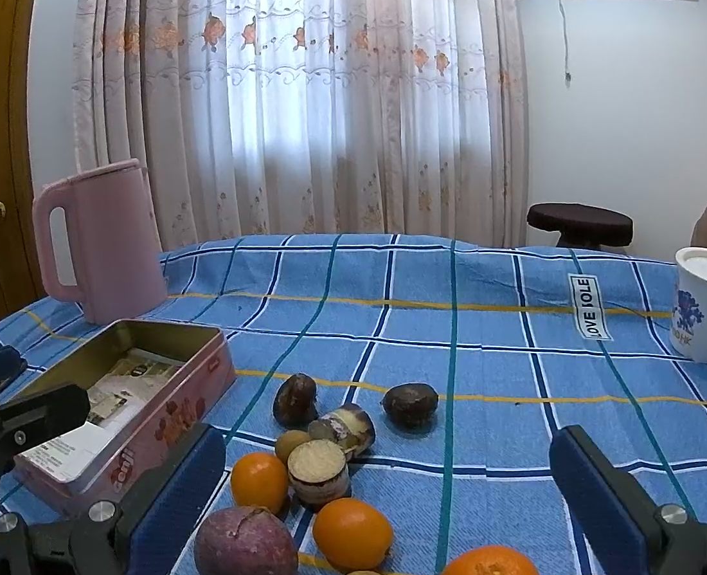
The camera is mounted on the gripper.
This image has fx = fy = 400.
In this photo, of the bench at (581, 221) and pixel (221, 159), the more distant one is the bench at (581, 221).
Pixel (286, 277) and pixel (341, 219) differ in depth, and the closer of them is pixel (286, 277).
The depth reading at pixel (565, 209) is 199cm.
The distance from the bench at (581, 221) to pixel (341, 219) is 123cm.
